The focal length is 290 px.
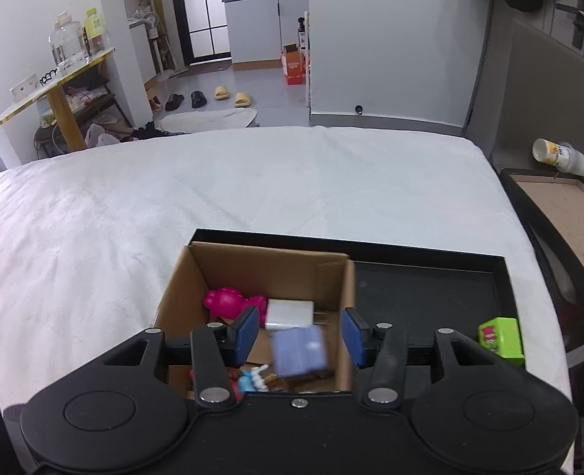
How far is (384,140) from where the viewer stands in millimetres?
524

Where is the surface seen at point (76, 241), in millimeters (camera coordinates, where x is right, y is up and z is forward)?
(-389, -4, 408)

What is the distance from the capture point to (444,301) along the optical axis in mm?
295

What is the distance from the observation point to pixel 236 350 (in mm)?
93

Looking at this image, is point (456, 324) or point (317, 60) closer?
point (456, 324)

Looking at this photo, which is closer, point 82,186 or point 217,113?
point 82,186

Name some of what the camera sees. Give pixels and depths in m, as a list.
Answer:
- lilac block (300,352): 0.222 m
- green cube (501,340): 0.213 m
- black tray (425,290): 0.307 m
- white bed cover (253,191): 0.453 m

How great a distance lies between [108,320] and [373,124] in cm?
146.9

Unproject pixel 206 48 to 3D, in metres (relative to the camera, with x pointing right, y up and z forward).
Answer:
(-0.919, 2.022, 2.479)

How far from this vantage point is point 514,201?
435 millimetres

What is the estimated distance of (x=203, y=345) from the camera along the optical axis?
0.265 ft

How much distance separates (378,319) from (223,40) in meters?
3.109

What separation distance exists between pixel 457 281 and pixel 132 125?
1.841 metres

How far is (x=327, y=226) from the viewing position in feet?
1.295

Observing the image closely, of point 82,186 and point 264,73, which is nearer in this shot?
point 82,186

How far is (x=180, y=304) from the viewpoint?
235mm

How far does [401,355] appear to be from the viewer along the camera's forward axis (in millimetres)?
72

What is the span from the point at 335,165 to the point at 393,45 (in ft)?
3.590
